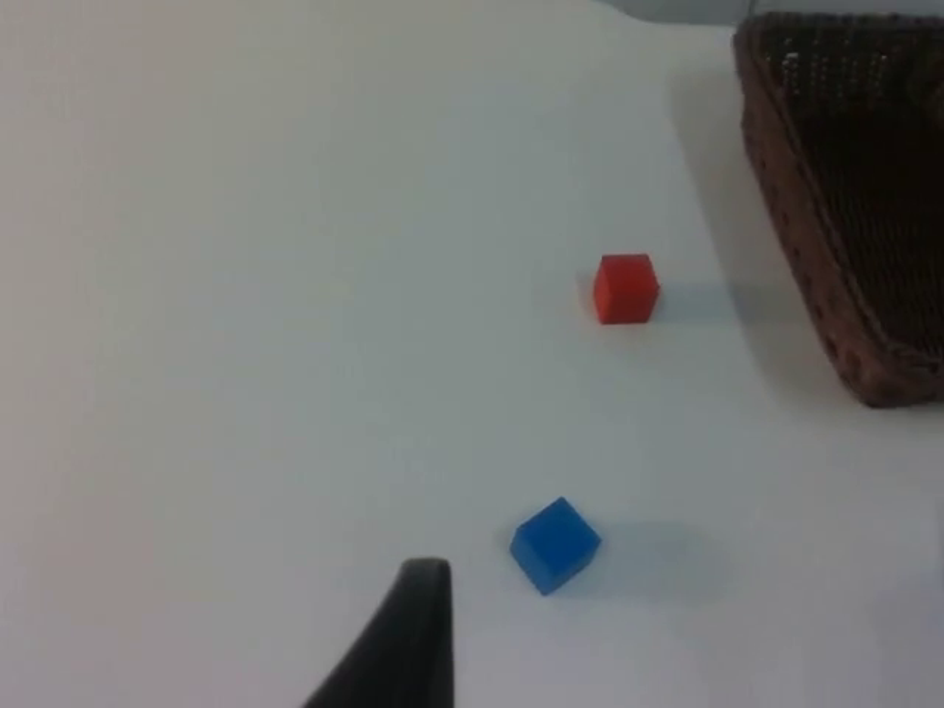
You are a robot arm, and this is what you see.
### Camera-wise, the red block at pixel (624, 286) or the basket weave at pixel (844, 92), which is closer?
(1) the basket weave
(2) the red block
2

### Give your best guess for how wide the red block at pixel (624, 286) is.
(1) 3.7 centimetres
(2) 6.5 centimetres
1

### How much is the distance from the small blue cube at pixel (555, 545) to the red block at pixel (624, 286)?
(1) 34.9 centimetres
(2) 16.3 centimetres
2

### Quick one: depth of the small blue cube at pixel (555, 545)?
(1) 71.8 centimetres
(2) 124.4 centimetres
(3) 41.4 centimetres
3

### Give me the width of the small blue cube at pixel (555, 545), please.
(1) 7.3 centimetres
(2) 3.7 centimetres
2

